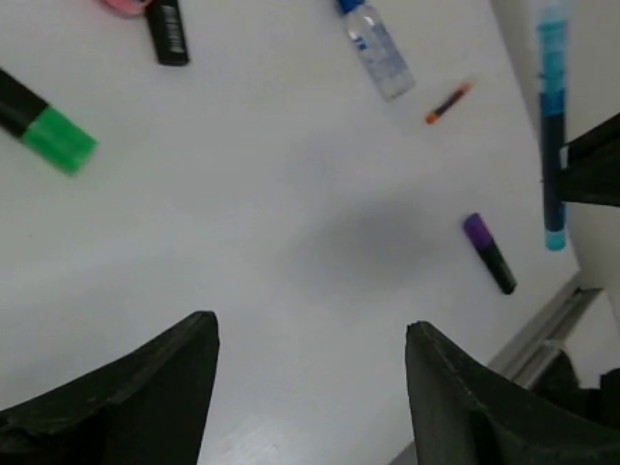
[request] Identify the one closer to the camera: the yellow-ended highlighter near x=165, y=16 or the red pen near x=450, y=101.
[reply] The yellow-ended highlighter
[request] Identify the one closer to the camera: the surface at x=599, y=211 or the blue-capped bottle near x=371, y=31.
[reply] The blue-capped bottle near x=371, y=31
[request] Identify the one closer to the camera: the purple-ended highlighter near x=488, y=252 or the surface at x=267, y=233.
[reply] The surface at x=267, y=233
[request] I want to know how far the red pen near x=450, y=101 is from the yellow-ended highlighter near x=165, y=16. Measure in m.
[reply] 0.362 meters
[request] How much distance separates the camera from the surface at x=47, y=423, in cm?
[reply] 7.4 centimeters
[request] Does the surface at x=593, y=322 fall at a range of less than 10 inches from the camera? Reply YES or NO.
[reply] NO
